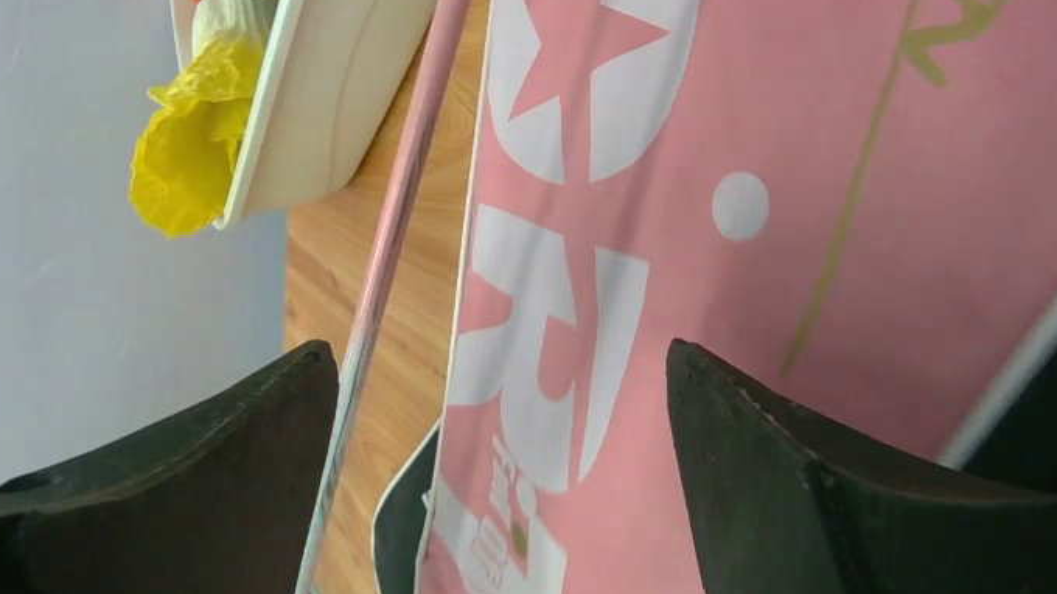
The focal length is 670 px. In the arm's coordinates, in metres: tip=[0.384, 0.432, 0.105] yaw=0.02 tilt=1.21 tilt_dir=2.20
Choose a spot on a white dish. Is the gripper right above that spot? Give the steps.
White dish: at (356, 5)
Where the gripper would land: (654, 340)
Offset right in the picture ~ -0.147 m
Offset up in the picture ~ 0.135 m
Picture right, in the arm's axes = (cos(yaw), sin(yaw)) = (cos(0.02), sin(0.02)) = (1.000, 0.020)
Picture up, in the arm's axes = (-sin(yaw), cos(yaw)) = (-0.020, 1.000)
Move = offset right * picture right + offset up * picture up = -0.147 * (1.000, 0.020) + 0.135 * (-0.020, 1.000) = (-0.150, 0.132) m
New position = tip + move = (0.384, 0.432) + (-0.150, 0.132) = (0.234, 0.564) m
Distance to move = sqrt((-0.150)**2 + 0.132**2) = 0.200 m
Lined up (within 0.02 m)? 0.200 >= 0.02, so no
